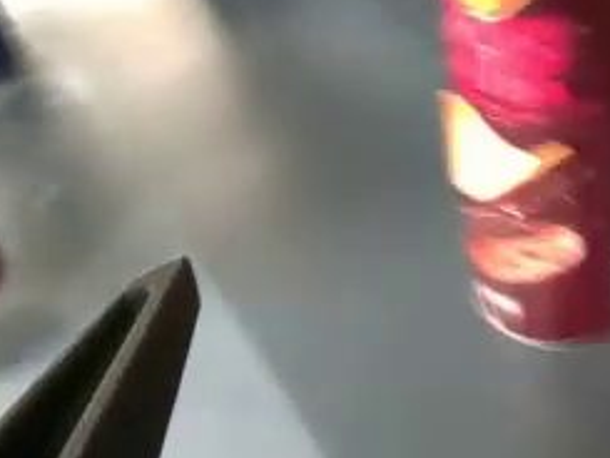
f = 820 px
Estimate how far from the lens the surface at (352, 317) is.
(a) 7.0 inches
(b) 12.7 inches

b

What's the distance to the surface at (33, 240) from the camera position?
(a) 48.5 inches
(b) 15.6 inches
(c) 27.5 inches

b

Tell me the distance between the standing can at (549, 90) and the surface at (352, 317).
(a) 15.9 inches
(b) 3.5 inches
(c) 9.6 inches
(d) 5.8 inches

d

